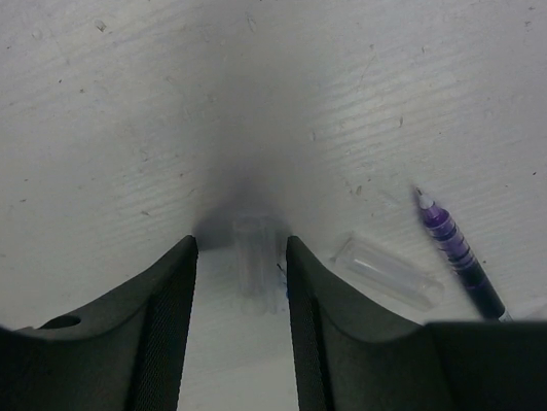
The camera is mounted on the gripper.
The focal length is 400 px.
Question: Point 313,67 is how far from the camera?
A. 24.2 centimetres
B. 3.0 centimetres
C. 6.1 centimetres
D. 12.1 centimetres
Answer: D

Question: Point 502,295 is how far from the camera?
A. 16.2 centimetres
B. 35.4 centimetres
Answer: A

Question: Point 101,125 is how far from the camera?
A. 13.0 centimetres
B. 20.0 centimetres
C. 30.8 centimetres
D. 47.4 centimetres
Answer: A

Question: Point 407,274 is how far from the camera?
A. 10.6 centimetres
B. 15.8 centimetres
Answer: B

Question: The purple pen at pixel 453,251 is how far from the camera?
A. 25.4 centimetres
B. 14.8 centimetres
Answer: B

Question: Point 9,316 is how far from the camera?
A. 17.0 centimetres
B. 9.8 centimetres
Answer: A

